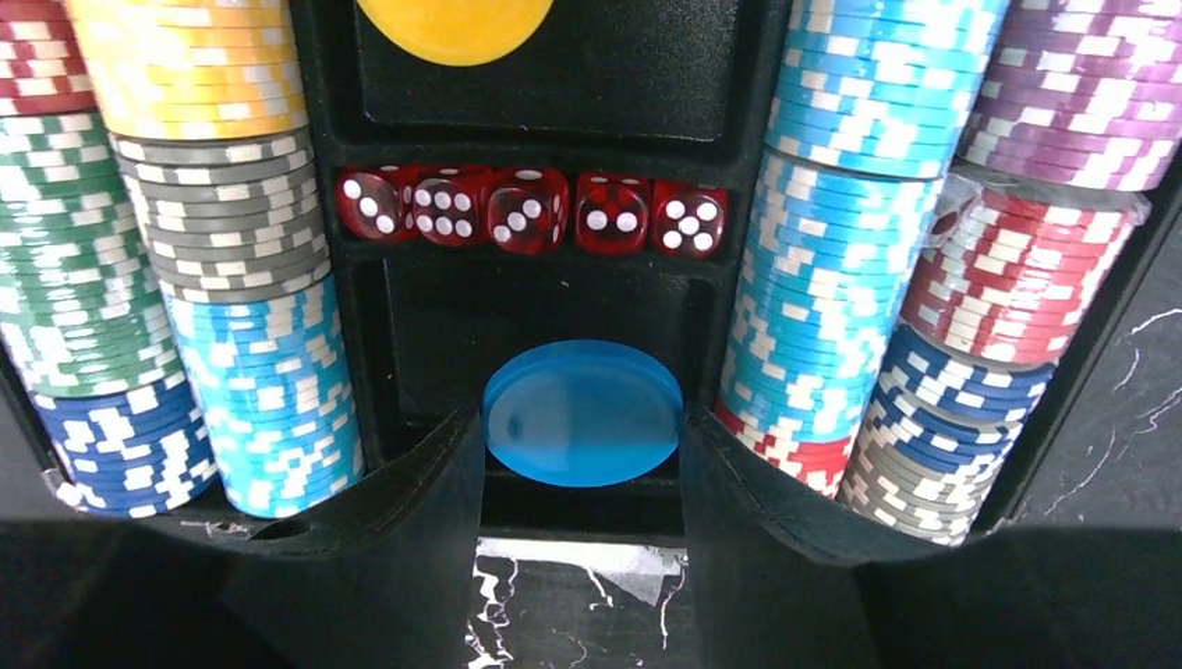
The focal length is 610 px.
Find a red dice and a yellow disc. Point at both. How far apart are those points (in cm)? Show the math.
Red dice: at (613, 195), depth ≈ 14.3 cm
Yellow disc: at (457, 34), depth ≈ 13.8 cm
Offset across the image ≈ 5.1 cm
Depth offset = 14.3 − 13.8 = 0.5 cm
Straight-line distance = √(offset across the image² + depth offset²) = √(5.1² + 0.5²) = 5.1 cm
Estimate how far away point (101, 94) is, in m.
0.116
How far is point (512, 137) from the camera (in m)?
0.150
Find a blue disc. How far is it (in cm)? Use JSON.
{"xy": [584, 407], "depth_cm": 14.1}
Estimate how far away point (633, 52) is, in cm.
14.5
